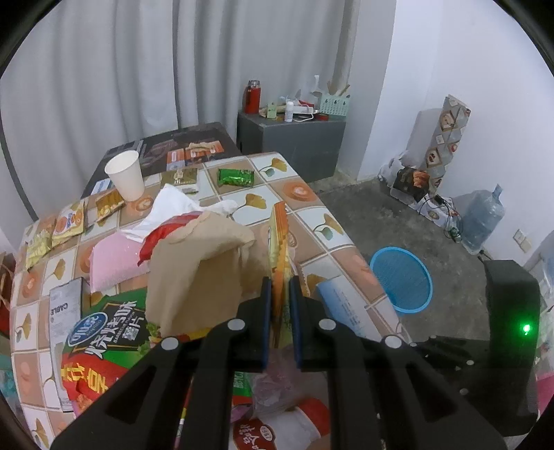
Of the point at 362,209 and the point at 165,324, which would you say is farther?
the point at 362,209

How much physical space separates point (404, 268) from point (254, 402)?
2.368 feet

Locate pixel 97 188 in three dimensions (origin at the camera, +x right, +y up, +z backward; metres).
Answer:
(-0.543, 0.135, -0.469)

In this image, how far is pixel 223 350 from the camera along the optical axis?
0.06 meters

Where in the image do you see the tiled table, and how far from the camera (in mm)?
(312, 221), 342 mm

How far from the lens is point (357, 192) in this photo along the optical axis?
4.130 ft

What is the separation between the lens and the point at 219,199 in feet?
1.21

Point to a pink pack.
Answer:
(110, 262)

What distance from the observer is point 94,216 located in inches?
12.40

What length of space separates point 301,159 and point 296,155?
0.05 meters

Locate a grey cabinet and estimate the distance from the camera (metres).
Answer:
[294,138], 0.980 metres

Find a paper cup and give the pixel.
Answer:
[126,180]

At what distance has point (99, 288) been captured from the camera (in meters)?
0.21

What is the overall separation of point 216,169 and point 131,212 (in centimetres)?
20.1

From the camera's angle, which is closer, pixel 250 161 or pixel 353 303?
pixel 353 303

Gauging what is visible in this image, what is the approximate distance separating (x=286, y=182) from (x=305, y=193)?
0.05 metres

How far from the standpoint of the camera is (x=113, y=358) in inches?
4.05

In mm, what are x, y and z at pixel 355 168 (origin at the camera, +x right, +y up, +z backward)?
(523, 428, -1310)

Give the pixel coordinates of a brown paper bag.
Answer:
[197, 267]

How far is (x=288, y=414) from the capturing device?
0.13 meters

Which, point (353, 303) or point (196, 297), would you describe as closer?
point (196, 297)

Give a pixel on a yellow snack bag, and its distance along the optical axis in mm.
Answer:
[279,239], 135 mm

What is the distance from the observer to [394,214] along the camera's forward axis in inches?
45.01
